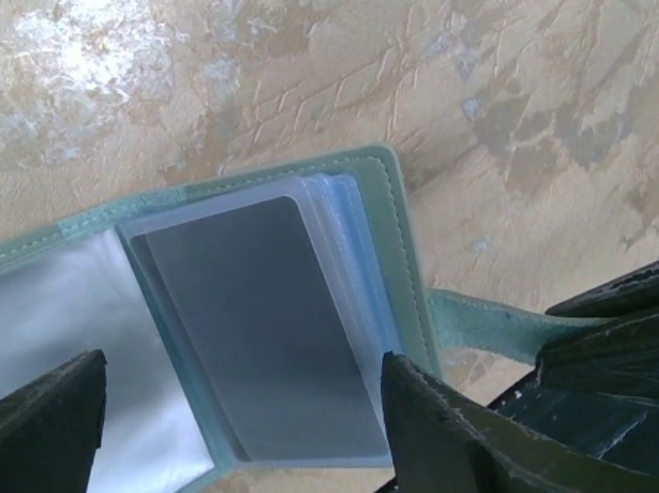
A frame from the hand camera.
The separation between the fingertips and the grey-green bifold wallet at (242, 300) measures 1.9cm.
